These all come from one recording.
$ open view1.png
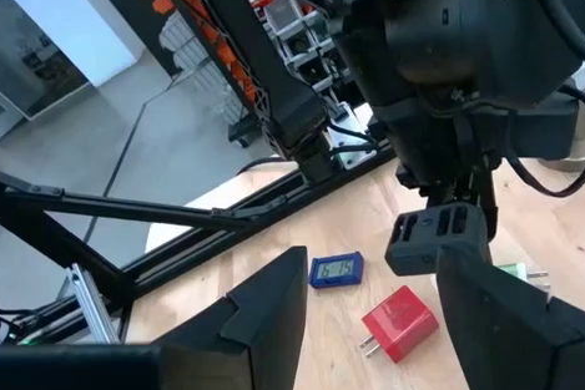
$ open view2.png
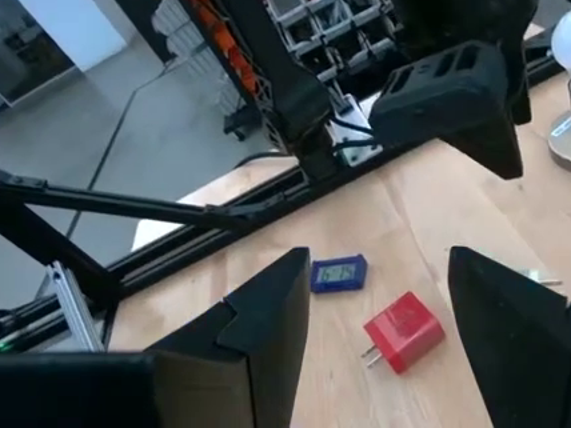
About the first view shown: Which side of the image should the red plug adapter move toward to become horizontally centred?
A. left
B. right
A
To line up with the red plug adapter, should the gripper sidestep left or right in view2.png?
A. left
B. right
B
